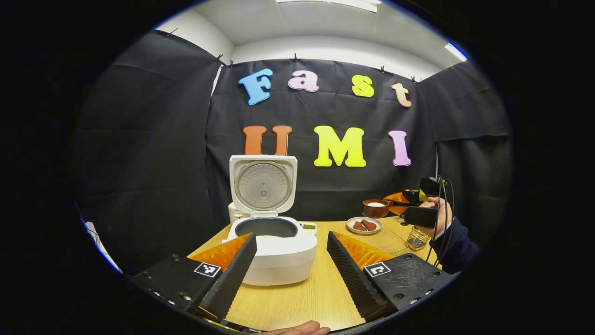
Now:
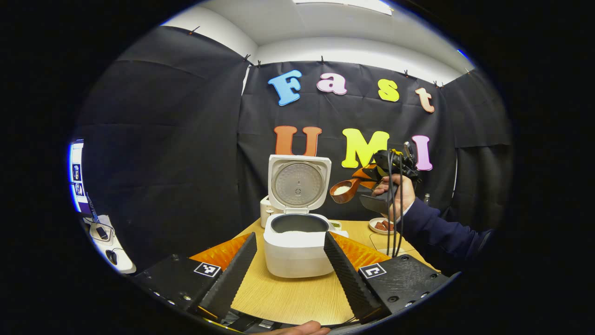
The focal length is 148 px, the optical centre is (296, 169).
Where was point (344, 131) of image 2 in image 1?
[315, 129]
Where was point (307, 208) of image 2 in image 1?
[275, 211]
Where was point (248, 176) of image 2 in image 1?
[218, 179]
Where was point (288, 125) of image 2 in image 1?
[257, 125]
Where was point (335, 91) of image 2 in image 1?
[306, 88]
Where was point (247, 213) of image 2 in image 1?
[219, 218]
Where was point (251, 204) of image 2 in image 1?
[223, 208]
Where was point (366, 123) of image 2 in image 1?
[339, 120]
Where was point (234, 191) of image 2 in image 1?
[205, 195]
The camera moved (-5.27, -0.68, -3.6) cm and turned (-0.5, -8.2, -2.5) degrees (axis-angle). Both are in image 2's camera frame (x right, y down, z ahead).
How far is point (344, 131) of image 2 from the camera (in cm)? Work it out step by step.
Match in image 1: (315, 129)
Lens distortion: too large to triangulate
Depth: about 91.4 cm
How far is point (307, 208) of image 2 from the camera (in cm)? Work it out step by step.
Match in image 1: (275, 211)
Lens distortion: too large to triangulate
Depth: about 57.2 cm
